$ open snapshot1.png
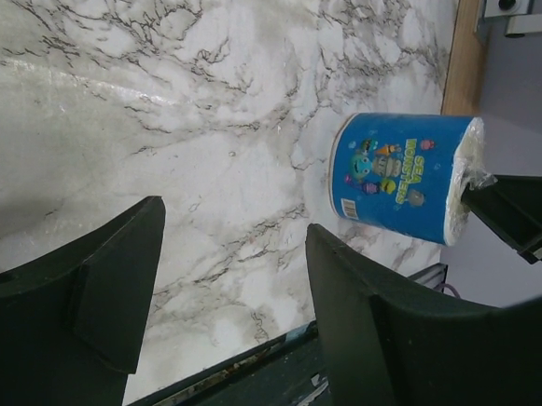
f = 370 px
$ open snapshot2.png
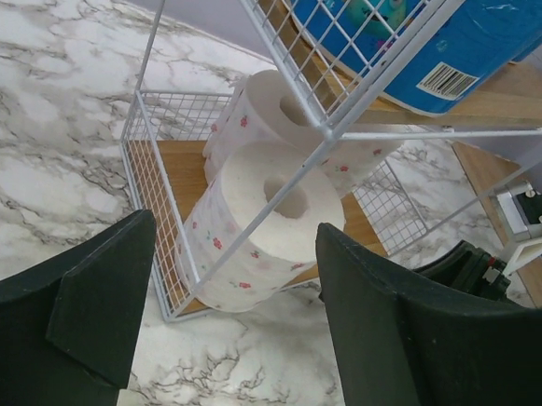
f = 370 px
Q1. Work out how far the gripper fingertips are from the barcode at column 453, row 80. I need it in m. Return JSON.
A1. {"estimate_m": 0.112}

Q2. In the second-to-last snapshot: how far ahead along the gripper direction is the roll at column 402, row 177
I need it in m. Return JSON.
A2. {"estimate_m": 0.111}

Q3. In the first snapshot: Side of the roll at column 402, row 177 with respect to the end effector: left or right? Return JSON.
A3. {"estimate": "right"}

